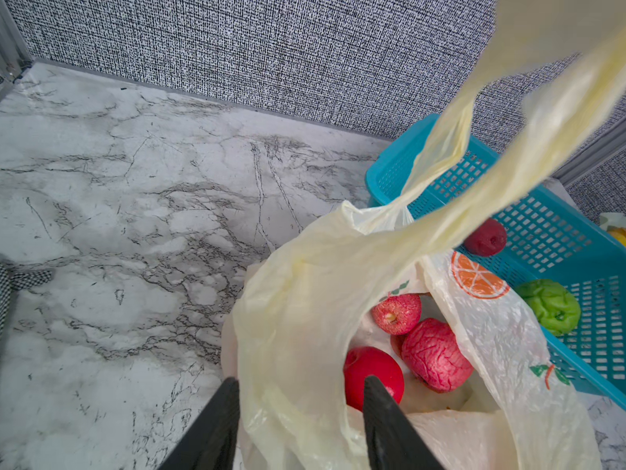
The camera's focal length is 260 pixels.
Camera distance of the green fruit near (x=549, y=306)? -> 379 millimetres
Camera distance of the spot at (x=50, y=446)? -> 186 millimetres
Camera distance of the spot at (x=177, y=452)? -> 58 millimetres
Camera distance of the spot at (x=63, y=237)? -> 261 millimetres
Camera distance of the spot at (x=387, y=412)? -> 76 millimetres
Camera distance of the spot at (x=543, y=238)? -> 468 millimetres
